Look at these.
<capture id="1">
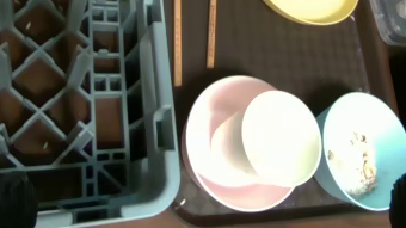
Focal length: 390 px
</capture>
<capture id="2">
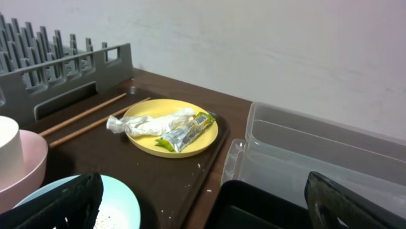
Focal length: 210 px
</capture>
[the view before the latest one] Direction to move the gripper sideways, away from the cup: left.
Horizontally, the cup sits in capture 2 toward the left.
